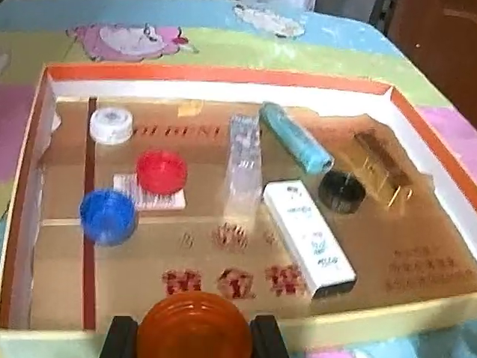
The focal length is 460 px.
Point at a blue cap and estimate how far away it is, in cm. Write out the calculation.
Position in the image: (108, 212)
Edge pixels: (80, 217), (136, 217)
Size in the image = 136 − 80 = 56 px
Real size ≈ 3.0 cm
Depth = focal length × real size ÷ size in the image = 460 × 3.0 ÷ 56 = 24.6 cm
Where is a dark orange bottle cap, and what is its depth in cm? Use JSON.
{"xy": [195, 341], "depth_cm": 11.4}
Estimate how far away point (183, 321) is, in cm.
11.5
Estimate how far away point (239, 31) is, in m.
0.491
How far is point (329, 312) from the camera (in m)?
0.230
